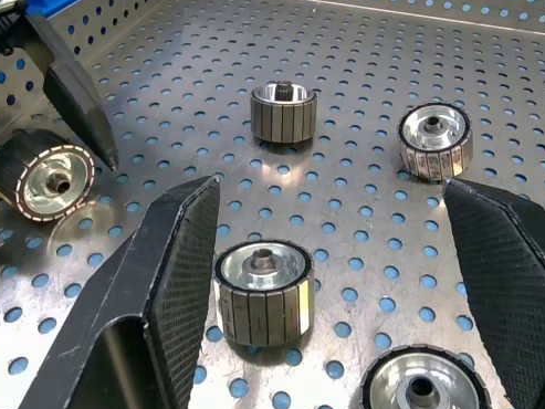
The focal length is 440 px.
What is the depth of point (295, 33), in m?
0.356
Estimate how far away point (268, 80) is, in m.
0.301
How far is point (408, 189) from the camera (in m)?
0.227
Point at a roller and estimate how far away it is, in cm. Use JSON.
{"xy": [262, 291], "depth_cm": 15.5}
